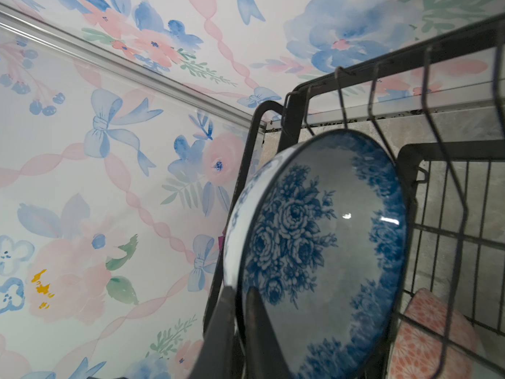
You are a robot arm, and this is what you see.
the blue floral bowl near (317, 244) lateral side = right
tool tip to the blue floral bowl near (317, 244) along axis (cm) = 4.4
